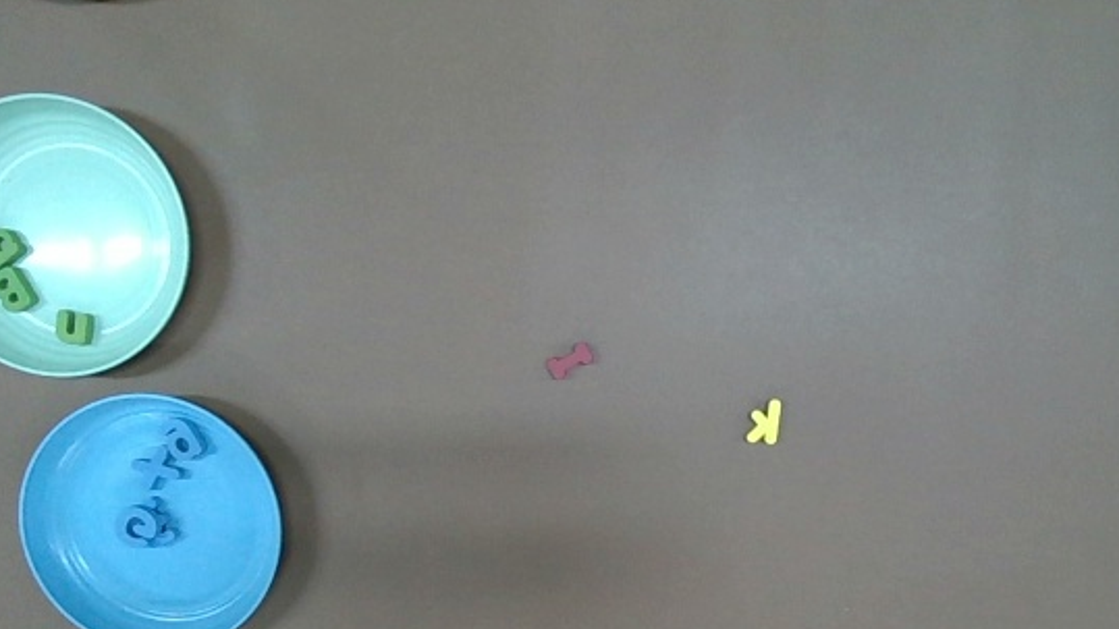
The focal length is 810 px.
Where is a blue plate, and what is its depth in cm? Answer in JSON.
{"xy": [152, 532], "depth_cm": 60.1}
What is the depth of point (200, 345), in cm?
60.2
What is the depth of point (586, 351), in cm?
59.0
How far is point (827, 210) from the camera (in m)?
0.576
